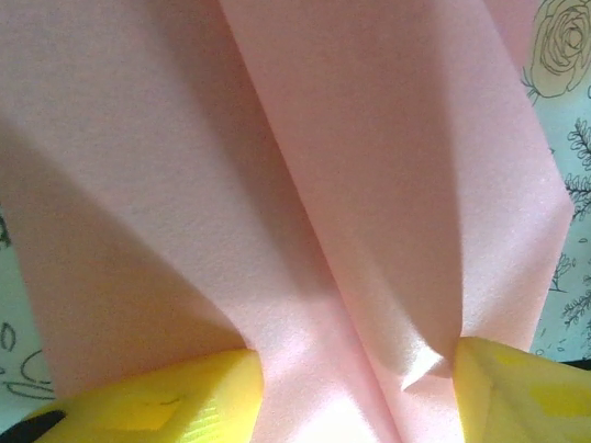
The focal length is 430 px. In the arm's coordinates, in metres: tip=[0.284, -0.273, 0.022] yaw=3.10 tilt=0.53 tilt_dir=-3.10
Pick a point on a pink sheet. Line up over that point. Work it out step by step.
Pink sheet: pixel (170, 241)
Spot straight below the gripper: (337, 342)
Offset right in the image ≈ -0.030 m
Offset up in the image ≈ 0.035 m
Image right, in the arm's axes = (cos(yaw), sin(yaw)) = (cos(3.10), sin(3.10)) = (-0.999, 0.042)
Image up, in the arm's axes = (-sin(yaw), cos(yaw)) = (-0.042, -0.999)
Move = offset right × image right + offset up × image up = -0.030 × (-0.999, 0.042) + 0.035 × (-0.042, -0.999) = (0.029, -0.036) m
New position = tip + move = (0.284, -0.273) + (0.029, -0.036) = (0.313, -0.309) m
Length of the move = √(0.029² + (-0.036)²) = 0.046 m
Lined up before moving (within 0.02 m)? 0.046 ≥ 0.02, so no
